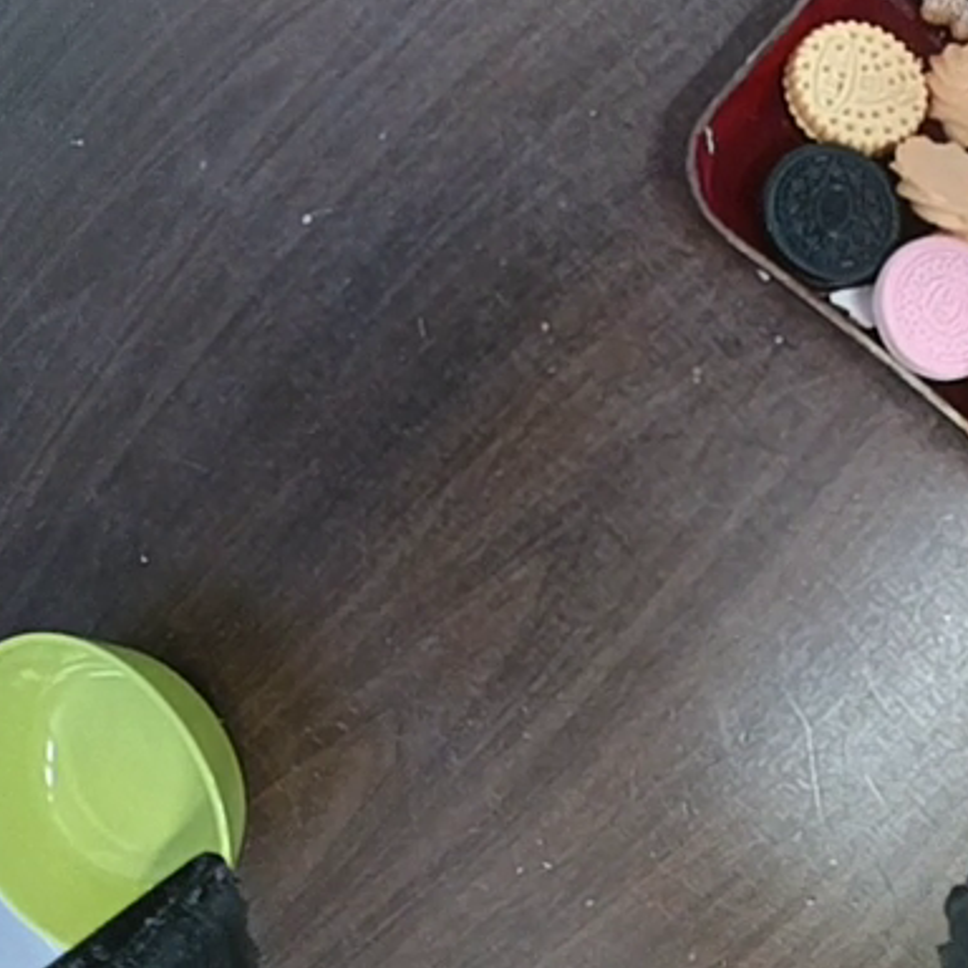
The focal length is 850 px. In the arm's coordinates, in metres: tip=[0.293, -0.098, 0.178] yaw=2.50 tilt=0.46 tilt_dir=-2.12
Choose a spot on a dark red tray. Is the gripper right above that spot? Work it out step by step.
Dark red tray: pixel (722, 132)
Spot straight below the gripper: (624, 667)
Error right in the image ≈ 0.031 m
Error up in the image ≈ 0.167 m
Image right, in the arm's axes = (cos(yaw), sin(yaw)) = (cos(2.50), sin(2.50)) = (-0.801, 0.598)
Image up, in the arm's axes = (-sin(yaw), cos(yaw)) = (-0.598, -0.801)
Move = error right × image right + error up × image up = 0.031 × (-0.801, 0.598) + 0.167 × (-0.598, -0.801) = (-0.125, -0.115) m
New position = tip + move = (0.293, -0.098) + (-0.125, -0.115) = (0.168, -0.213) m
Length of the move = √((-0.125)² + (-0.115)²) = 0.170 m
Lined up (within 0.02 m)? 0.170 ≥ 0.02, so no
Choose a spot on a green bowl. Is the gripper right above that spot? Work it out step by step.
Green bowl: pixel (84, 777)
Spot straight below the gripper: (624, 667)
Error right in the image ≈ -0.191 m
Error up in the image ≈ -0.048 m
Image right, in the arm's axes = (cos(yaw), sin(yaw)) = (cos(2.50), sin(2.50)) = (-0.801, 0.598)
Image up, in the arm's axes = (-sin(yaw), cos(yaw)) = (-0.598, -0.801)
Move = error right × image right + error up × image up = -0.191 × (-0.801, 0.598) + (-0.048) × (-0.598, -0.801) = (0.182, -0.076) m
New position = tip + move = (0.293, -0.098) + (0.182, -0.076) = (0.475, -0.174) m
Length of the move = √(0.182² + (-0.076)²) = 0.197 m
Lined up (within 0.02 m)? 0.197 ≥ 0.02, so no
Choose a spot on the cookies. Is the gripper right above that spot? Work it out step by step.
Cookies: pixel (946, 177)
Spot straight below the gripper: (624, 667)
Error right in the image ≈ 0.102 m
Error up in the image ≈ 0.152 m
Image right, in the arm's axes = (cos(yaw), sin(yaw)) = (cos(2.50), sin(2.50)) = (-0.801, 0.598)
Image up, in the arm's axes = (-sin(yaw), cos(yaw)) = (-0.598, -0.801)
Move = error right × image right + error up × image up = 0.102 × (-0.801, 0.598) + 0.152 × (-0.598, -0.801) = (-0.173, -0.061) m
New position = tip + move = (0.293, -0.098) + (-0.173, -0.061) = (0.120, -0.159) m
Length of the move = √((-0.173)² + (-0.061)²) = 0.183 m
Lined up (within 0.02 m)? 0.183 ≥ 0.02, so no
